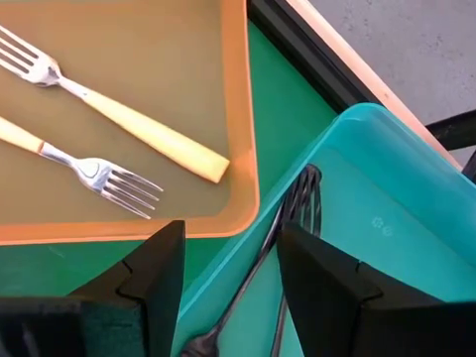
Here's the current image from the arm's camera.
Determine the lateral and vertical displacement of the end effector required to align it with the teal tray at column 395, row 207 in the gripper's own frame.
Right: 132mm / down: 46mm.
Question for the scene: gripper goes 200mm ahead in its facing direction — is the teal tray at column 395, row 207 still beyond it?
No.
